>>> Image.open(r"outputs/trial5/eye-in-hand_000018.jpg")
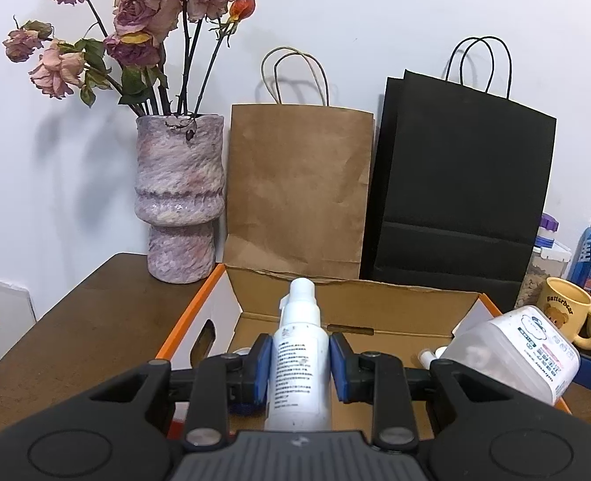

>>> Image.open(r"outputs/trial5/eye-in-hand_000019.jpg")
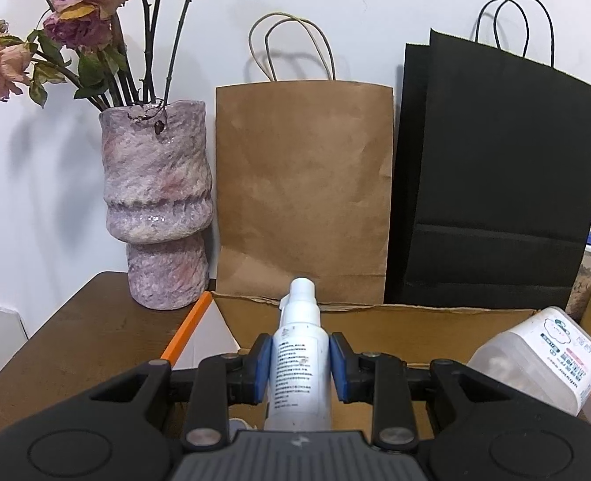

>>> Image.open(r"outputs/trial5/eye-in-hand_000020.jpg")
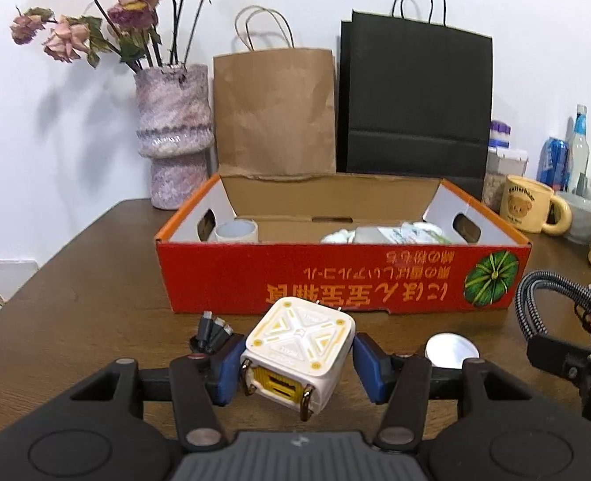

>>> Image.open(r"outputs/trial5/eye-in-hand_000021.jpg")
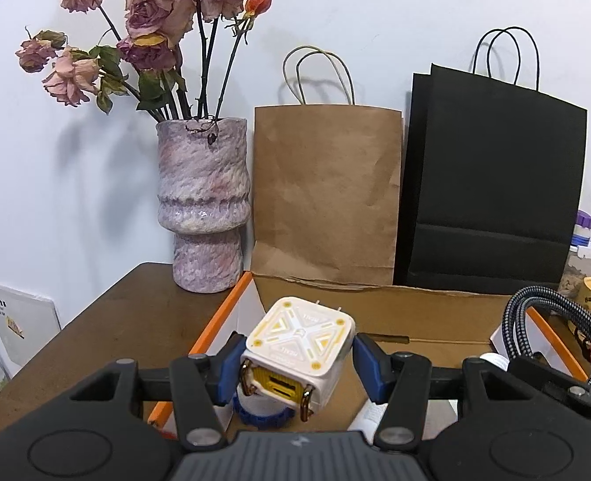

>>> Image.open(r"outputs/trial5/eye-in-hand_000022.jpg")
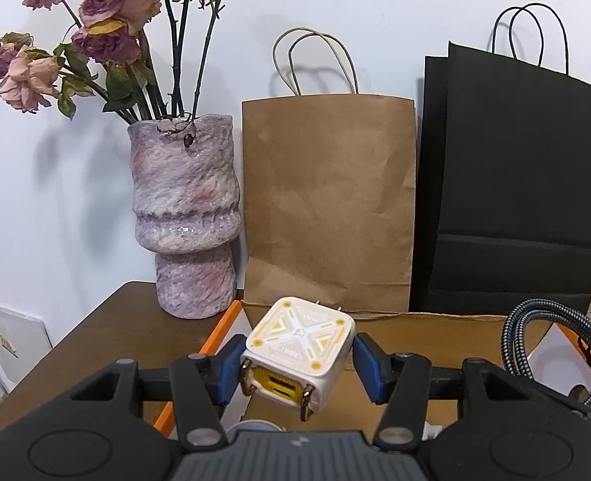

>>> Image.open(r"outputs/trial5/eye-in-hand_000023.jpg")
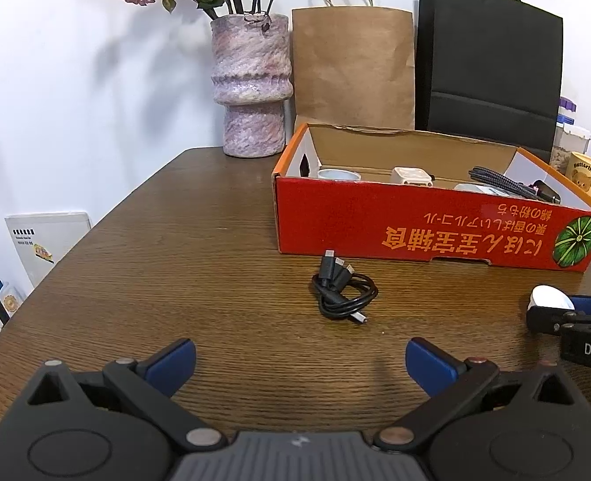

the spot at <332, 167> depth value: 46 cm.
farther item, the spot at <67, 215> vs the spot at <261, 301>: The spot at <67, 215>.
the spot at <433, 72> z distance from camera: 43 cm.
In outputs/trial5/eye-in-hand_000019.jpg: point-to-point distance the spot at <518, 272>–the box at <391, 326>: 19 cm.
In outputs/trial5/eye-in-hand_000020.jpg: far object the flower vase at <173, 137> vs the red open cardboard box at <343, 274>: The flower vase.
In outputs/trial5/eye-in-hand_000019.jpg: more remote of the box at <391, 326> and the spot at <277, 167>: The spot at <277, 167>.
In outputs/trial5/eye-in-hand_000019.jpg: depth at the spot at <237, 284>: 40 cm.
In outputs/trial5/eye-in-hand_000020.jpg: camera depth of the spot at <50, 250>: 69 cm.
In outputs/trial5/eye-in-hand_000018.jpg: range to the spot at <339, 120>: 43 cm.
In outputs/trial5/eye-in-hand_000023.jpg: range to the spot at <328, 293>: 22 cm.
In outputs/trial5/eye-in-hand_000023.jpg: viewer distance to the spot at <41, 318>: 21 cm.
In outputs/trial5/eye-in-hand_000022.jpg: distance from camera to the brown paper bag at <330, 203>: 37 cm.
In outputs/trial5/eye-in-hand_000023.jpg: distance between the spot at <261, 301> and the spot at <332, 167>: 28 cm.
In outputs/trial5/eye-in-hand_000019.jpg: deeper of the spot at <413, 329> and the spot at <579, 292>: The spot at <579, 292>.
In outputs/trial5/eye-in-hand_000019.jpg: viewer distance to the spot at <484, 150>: 29 cm.
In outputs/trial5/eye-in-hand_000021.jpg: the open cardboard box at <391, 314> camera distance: 36 cm.
